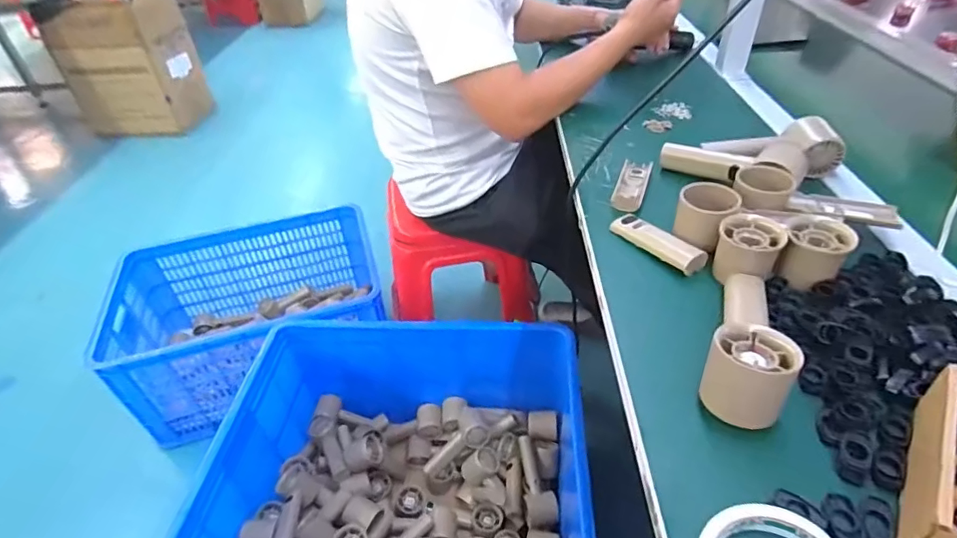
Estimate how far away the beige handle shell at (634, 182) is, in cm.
64.6
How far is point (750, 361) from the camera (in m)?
0.394
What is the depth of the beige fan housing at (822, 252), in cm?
49.0
